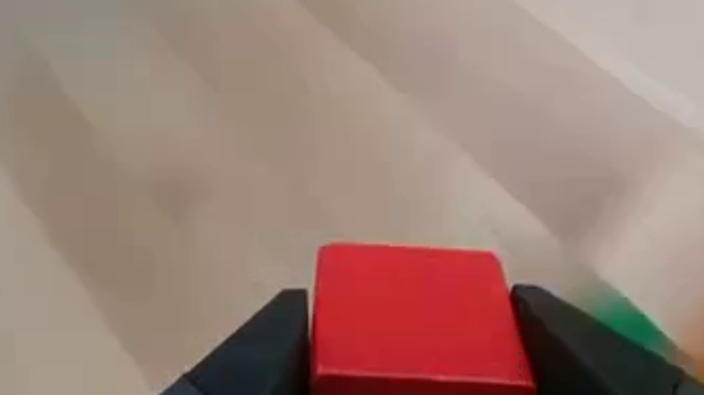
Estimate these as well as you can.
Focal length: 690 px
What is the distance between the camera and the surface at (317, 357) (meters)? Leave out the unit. 0.085
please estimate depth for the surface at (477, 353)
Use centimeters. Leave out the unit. 8.7
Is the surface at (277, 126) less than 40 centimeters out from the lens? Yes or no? Yes
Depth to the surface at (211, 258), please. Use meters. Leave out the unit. 0.259
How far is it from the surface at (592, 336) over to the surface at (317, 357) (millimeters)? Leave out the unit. 33
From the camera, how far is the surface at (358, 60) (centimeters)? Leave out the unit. 24.8
